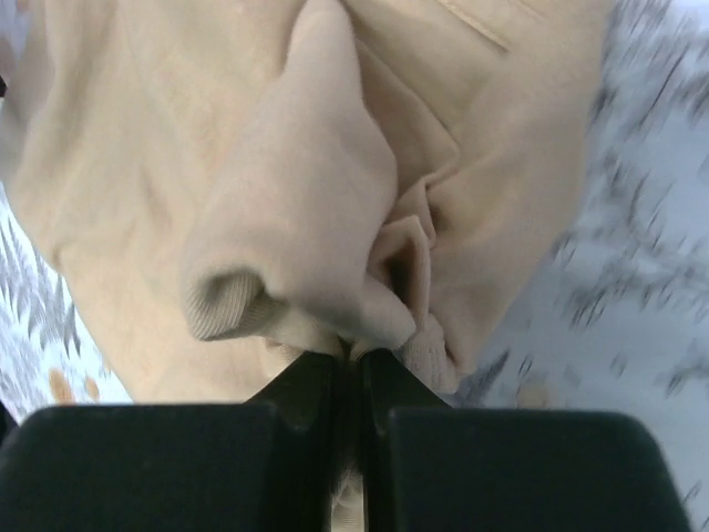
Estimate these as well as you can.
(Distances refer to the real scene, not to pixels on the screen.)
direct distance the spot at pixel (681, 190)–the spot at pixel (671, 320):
3.3cm
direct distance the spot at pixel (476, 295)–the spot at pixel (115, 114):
19.1cm
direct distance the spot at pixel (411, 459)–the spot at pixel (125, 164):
22.3cm
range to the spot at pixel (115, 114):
20.9cm
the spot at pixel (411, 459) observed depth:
3.1cm
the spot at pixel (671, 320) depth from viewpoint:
11.1cm
